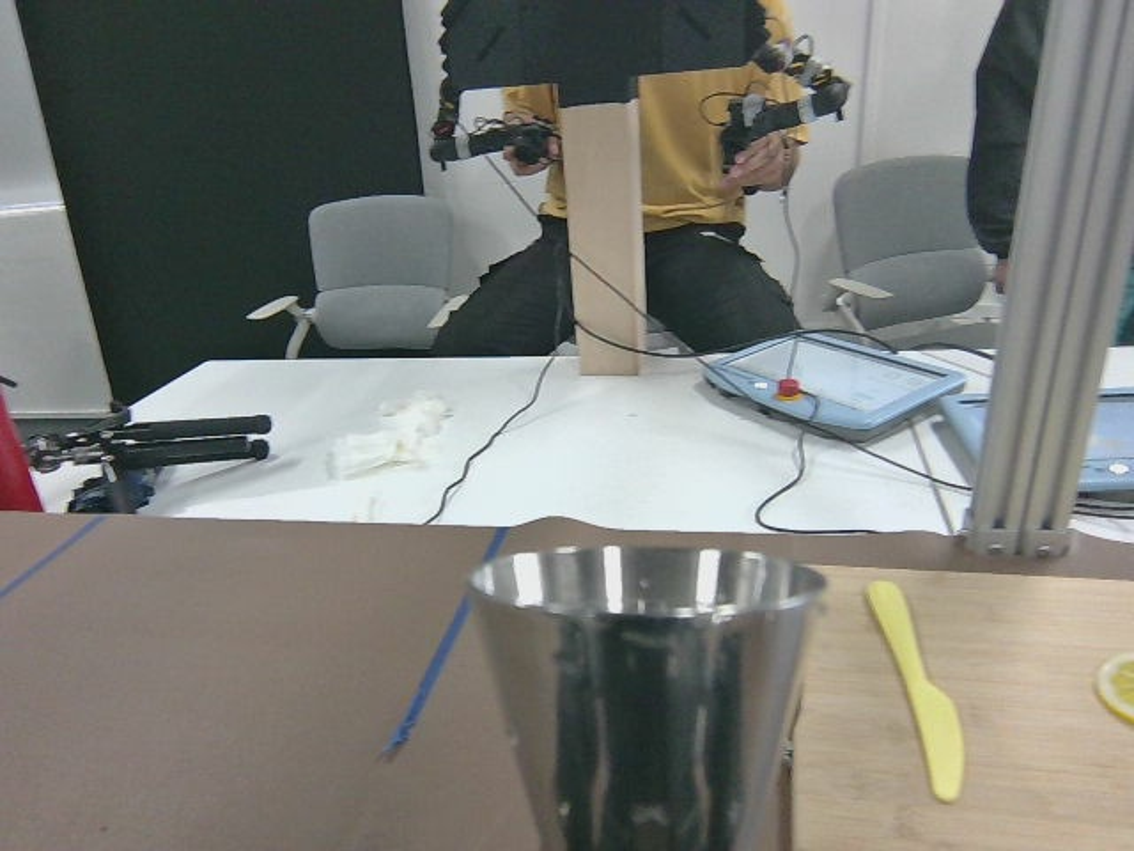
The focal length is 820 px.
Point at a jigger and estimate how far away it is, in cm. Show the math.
Pixel: (640, 704)
Endpoints: (500, 698), (798, 698)
Size in pixels = 798 − 500 = 298 px
Physical size ≈ 8.0 cm
Distance from the camera = focal length × physical size / size in pixels = 820 × 8.0 / 298 = 22.0 cm
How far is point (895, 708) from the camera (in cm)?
46.1
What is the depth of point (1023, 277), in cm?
51.7
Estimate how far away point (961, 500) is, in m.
0.875
